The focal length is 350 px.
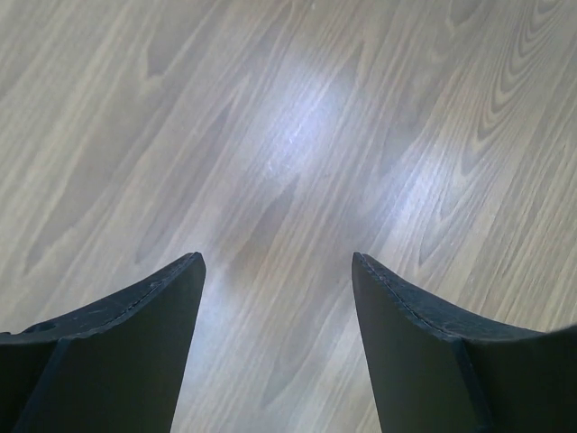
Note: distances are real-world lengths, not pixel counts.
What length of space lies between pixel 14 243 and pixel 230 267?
17.4 cm

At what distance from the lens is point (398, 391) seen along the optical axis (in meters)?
0.088

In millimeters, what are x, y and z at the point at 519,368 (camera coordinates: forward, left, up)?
(46, -30, -20)

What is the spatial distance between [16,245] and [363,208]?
0.942 feet

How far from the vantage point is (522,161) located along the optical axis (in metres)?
0.319

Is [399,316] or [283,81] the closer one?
[399,316]

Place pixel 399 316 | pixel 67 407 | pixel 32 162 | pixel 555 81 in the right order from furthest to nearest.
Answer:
pixel 555 81 → pixel 32 162 → pixel 399 316 → pixel 67 407

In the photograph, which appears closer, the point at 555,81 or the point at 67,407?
the point at 67,407

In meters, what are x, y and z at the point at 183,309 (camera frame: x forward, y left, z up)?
(0.123, 0.038, -0.031)

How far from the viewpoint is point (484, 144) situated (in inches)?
12.48

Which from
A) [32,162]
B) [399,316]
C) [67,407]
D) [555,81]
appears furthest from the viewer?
[555,81]

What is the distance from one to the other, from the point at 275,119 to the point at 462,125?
16.8 cm

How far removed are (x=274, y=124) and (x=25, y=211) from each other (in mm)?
216

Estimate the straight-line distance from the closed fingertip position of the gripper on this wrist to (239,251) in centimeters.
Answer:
15.1

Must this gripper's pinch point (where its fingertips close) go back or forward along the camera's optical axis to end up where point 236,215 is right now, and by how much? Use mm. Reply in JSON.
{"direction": "forward", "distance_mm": 147}

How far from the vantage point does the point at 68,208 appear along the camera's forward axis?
287 millimetres

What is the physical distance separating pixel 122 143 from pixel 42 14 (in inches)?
5.04

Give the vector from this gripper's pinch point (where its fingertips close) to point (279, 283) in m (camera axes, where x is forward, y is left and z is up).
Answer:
(0.147, 0.004, -0.036)

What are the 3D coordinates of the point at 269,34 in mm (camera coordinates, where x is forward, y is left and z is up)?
(308, 19, 164)

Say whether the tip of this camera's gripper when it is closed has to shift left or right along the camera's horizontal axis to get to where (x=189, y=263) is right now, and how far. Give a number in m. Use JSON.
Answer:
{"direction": "left", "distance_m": 0.032}

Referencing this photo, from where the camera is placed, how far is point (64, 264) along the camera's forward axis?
284 mm

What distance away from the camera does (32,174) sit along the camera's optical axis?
28.6cm

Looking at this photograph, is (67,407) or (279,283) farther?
(279,283)

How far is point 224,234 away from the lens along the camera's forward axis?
11.62 inches

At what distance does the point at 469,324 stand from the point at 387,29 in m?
0.316

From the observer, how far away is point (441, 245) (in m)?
0.309

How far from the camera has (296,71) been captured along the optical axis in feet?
1.010
